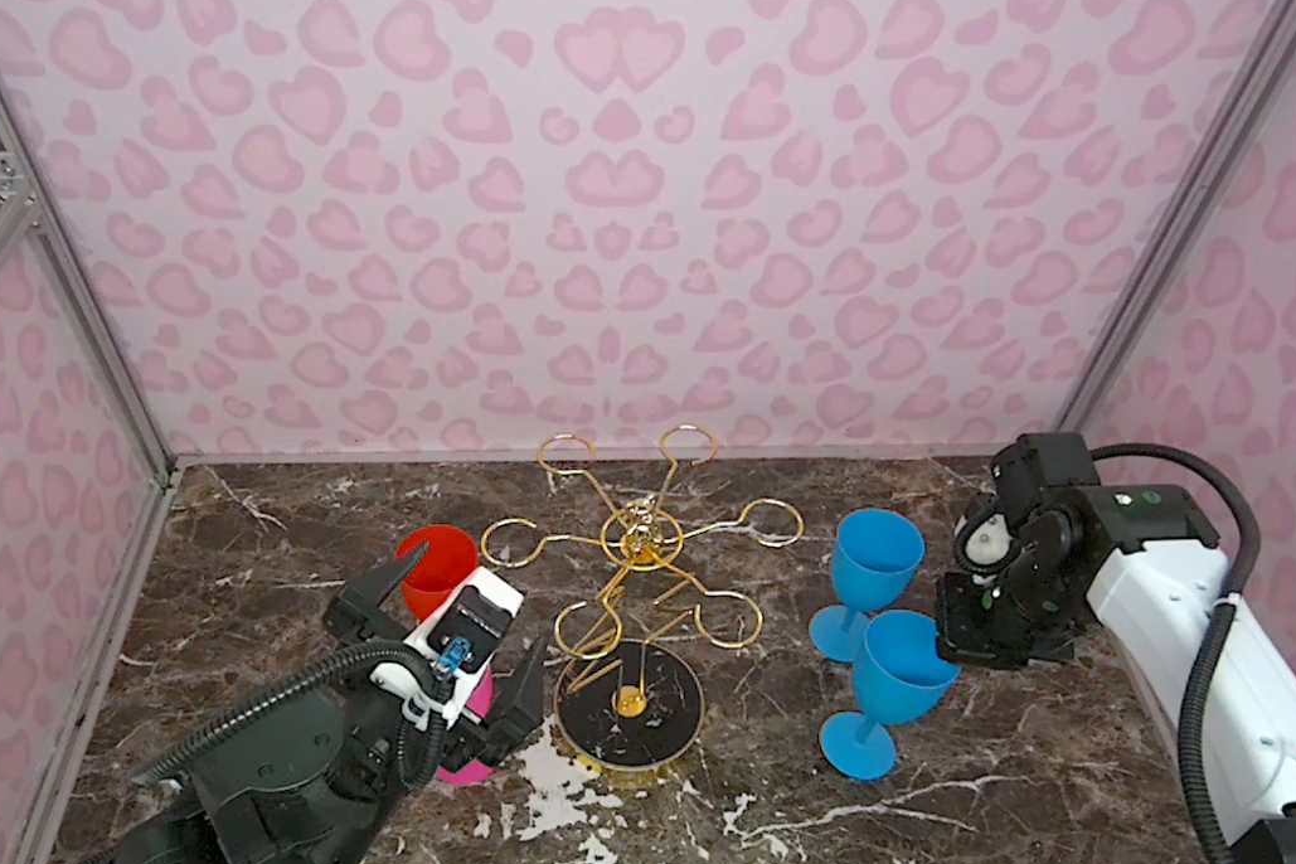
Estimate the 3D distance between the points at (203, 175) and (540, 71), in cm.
36.2
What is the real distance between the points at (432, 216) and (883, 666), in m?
0.65
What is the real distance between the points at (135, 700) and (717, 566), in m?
0.67
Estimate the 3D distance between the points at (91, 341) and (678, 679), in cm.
76.6
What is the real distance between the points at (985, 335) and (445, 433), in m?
0.68
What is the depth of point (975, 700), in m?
1.00
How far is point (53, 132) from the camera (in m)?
0.93
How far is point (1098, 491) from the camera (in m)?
0.59
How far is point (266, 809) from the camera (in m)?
0.41
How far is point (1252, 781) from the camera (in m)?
0.46
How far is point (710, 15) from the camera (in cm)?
87.1
